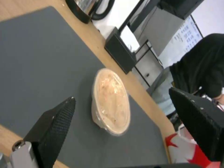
Distance of point (206,10) from the lens?
Answer: 220.5 centimetres.
If I'm looking through this camera, how far away is the bowl at (112,100)?
Answer: 41.1 centimetres.
For this image, determine the depth of point (190,89).
Answer: 116.4 centimetres.
Identify whichever of point (76,124) and point (217,88) lies farther from the camera.
Answer: Point (217,88).
For this image, determine the depth of point (76,29).
Answer: 52.3 centimetres.
